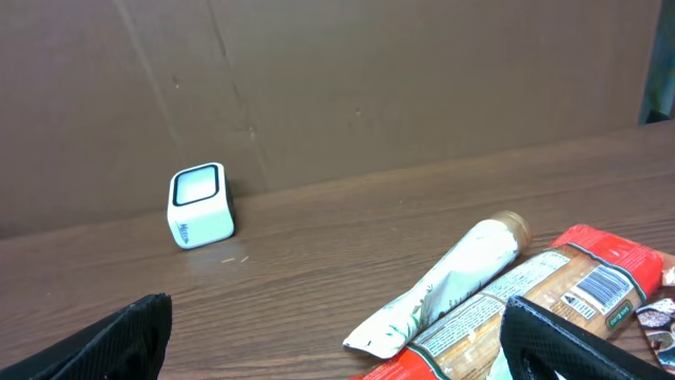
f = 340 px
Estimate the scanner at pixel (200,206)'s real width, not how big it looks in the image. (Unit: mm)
About 93 millimeters.

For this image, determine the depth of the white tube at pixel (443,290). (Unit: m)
The depth is 0.289 meters.

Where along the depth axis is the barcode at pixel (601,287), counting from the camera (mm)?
Estimated at 270 millimeters.

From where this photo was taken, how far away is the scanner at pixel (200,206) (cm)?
It's 50.3 centimeters away.

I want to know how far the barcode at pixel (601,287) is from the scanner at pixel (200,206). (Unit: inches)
They're about 18.7 inches apart.

